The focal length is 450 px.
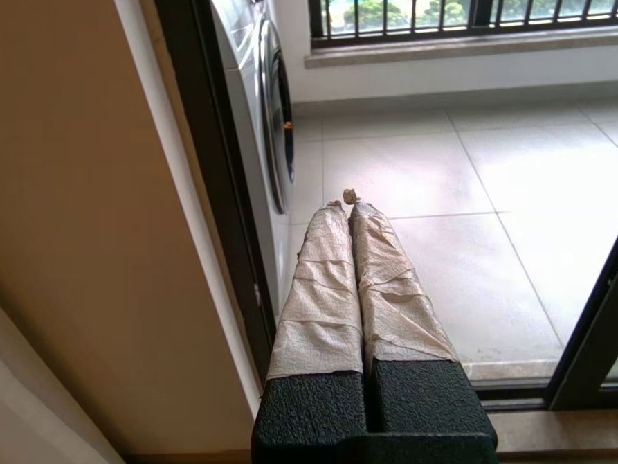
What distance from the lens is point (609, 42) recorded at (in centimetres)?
208.8

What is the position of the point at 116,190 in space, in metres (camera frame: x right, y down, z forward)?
(-0.219, -0.047, 0.507)

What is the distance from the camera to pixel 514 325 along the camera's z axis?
1.24 metres

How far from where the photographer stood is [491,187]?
1720 millimetres

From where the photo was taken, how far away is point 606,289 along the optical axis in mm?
766

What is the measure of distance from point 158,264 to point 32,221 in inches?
6.18

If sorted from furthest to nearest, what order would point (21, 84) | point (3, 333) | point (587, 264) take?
point (587, 264)
point (3, 333)
point (21, 84)

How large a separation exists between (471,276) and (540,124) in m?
1.08

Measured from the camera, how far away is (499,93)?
2.23 m

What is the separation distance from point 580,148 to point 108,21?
2.02m

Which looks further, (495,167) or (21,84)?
(495,167)

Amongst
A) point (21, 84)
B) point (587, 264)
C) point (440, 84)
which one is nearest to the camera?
point (21, 84)

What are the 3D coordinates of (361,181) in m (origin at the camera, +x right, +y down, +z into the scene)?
(0.206, -0.199, 1.790)

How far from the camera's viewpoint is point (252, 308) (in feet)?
2.58

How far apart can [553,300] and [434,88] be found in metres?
1.27

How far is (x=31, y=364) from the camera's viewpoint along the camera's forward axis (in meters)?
0.64

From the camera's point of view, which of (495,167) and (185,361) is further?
(495,167)

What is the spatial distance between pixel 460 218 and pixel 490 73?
37.82 inches

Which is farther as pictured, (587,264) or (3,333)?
(587,264)

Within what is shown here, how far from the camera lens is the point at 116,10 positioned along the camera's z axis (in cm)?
38.3

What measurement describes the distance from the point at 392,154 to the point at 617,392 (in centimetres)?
121.0

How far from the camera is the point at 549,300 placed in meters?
1.30

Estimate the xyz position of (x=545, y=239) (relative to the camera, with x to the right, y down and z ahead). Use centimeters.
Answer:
(78.9, 2.8, 149.1)
